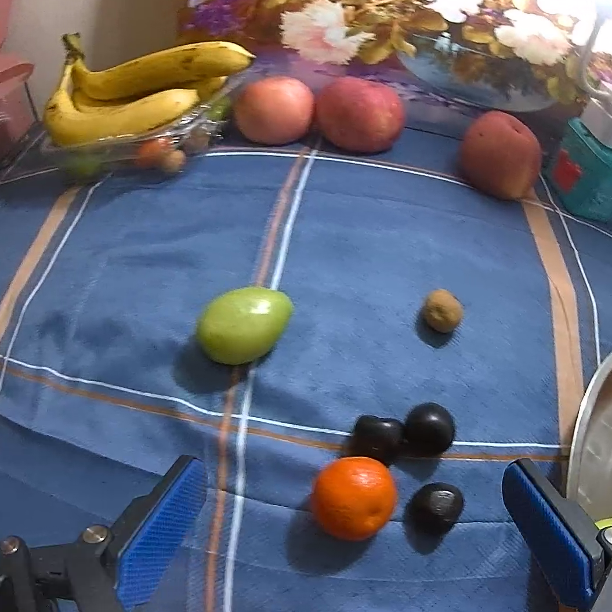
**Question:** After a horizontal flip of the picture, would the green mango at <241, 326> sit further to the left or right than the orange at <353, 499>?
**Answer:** right

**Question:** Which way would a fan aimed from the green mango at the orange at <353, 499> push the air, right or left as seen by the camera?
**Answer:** right

